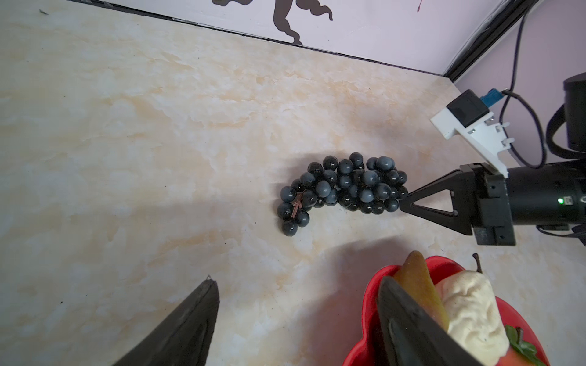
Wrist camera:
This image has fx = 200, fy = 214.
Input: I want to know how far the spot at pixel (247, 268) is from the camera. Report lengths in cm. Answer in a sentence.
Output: Looking through the camera, the spot at pixel (247, 268) is about 20.5 centimeters away.
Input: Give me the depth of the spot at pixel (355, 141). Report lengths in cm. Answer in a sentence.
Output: The camera is separated from the spot at pixel (355, 141) by 35.2 centimeters.
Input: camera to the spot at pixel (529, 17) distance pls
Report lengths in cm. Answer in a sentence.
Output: Along the camera's viewing axis, the spot at pixel (529, 17) is 52.9 centimeters out.
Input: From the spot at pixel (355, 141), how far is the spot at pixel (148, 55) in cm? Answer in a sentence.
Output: Measured point to point, the spot at pixel (355, 141) and the spot at pixel (148, 55) are 33.7 centimeters apart.
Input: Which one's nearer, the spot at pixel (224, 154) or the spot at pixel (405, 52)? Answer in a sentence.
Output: Depth-wise, of the spot at pixel (224, 154) and the spot at pixel (405, 52), the nearer is the spot at pixel (224, 154).
